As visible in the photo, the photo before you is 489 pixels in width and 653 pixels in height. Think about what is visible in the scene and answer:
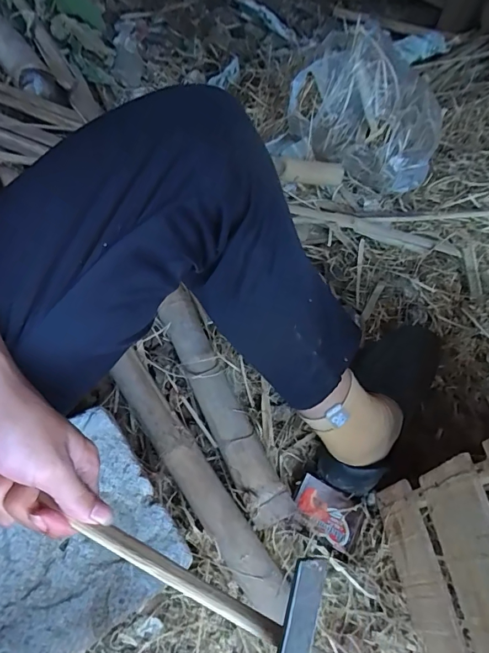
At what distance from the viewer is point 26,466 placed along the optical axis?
0.255m

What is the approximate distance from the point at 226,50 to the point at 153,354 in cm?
96.7

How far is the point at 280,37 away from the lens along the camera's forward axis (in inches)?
48.00

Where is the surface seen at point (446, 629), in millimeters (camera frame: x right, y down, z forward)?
(208, 312, 438)

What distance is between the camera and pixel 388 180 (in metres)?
0.825

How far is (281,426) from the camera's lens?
2.069 ft

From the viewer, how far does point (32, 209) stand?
375 millimetres

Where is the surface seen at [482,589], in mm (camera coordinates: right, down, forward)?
(210, 232, 375)

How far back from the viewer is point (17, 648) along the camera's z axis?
0.368 m

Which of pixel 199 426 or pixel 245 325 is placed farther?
pixel 199 426

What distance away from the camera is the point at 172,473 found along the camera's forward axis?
0.534 metres

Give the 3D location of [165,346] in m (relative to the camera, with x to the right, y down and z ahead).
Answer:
(-0.119, 0.030, 0.642)

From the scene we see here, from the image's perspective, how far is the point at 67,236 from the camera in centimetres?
34.1

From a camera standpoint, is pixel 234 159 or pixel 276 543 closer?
pixel 234 159

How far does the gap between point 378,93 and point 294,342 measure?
0.592m

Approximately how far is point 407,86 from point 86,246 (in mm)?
752

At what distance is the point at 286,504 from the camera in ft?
1.705

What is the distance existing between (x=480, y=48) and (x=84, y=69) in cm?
103.7

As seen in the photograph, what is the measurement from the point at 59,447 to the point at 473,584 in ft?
1.248

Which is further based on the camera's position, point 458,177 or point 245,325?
point 458,177

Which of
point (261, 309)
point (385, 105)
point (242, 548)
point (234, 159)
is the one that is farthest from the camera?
point (385, 105)

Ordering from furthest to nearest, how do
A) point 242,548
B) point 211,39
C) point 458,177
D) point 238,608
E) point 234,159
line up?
point 211,39 > point 458,177 > point 242,548 > point 234,159 > point 238,608

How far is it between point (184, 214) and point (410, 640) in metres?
0.527
